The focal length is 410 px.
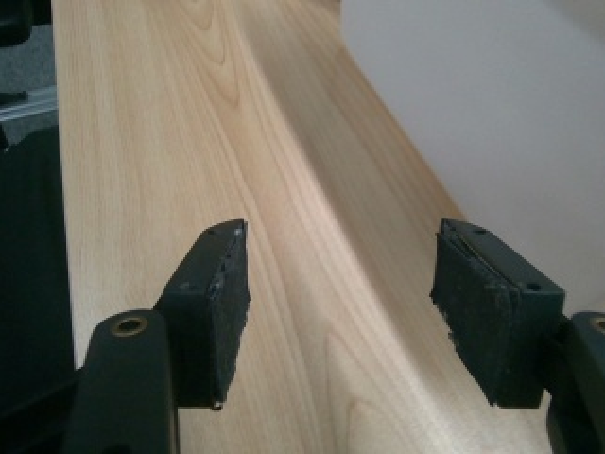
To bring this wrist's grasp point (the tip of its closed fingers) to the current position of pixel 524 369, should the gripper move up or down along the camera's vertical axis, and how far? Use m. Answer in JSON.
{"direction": "down", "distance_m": 0.019}

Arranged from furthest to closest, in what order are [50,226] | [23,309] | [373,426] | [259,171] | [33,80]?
[33,80] > [50,226] > [23,309] > [259,171] > [373,426]

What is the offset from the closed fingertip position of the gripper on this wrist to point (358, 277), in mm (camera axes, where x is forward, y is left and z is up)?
(70, -15, -16)

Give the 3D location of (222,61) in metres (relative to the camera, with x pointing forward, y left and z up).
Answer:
(0.261, 0.051, 0.105)

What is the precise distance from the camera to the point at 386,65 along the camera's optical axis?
0.224 metres

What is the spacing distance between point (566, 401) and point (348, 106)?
0.656 feet

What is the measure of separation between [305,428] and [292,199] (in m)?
0.103

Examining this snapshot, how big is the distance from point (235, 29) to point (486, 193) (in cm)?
20.0

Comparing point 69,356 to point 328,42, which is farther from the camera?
point 328,42

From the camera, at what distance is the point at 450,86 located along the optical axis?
0.590ft

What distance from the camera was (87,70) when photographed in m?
0.257

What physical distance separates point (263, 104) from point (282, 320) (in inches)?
5.11

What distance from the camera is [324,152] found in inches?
8.68

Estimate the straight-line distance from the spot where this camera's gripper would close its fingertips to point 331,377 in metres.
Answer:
0.072

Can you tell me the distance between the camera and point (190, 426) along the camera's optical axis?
6.01 inches

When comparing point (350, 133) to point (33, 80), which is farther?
point (33, 80)

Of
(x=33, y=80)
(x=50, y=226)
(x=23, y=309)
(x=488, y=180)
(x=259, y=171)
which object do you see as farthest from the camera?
(x=33, y=80)

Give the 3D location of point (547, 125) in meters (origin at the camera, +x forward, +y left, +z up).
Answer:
(0.139, -0.084, 0.035)

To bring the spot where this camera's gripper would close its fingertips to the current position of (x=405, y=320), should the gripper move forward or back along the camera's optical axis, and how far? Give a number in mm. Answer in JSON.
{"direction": "forward", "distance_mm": 60}

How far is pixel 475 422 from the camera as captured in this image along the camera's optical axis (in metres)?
0.152

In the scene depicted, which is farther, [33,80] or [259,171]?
[33,80]

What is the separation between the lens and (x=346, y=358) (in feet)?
0.541

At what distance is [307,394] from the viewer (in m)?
0.158

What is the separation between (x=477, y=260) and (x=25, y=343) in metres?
0.242

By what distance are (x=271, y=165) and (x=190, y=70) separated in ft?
0.305

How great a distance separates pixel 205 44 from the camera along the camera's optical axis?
0.270 metres

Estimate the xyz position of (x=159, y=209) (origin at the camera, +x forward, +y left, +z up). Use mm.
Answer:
(203, 70, 9)
